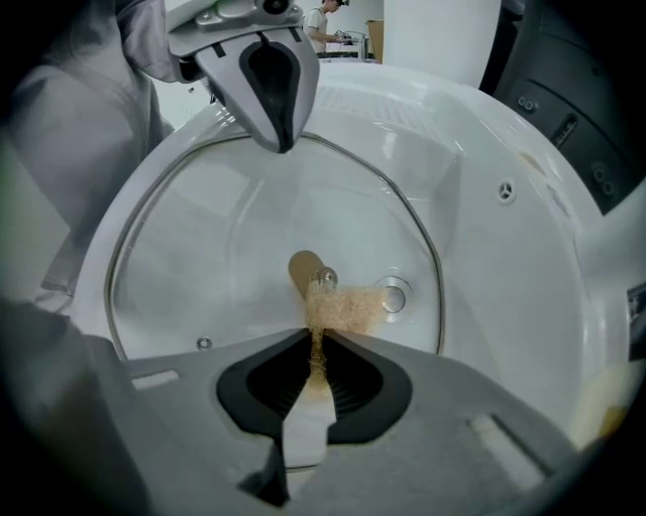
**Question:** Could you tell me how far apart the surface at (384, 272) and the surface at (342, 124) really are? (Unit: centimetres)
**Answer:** Best guess: 21.0 cm.

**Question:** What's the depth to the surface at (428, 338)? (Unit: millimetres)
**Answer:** 149 mm.

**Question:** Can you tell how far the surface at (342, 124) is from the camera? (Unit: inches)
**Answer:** Depth: 6.6 in.

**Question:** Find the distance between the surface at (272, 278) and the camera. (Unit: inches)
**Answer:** It's about 7.1 in away.

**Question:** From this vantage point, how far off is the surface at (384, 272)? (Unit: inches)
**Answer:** It's 7.7 in away.

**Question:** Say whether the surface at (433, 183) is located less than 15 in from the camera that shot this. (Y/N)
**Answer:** Y.

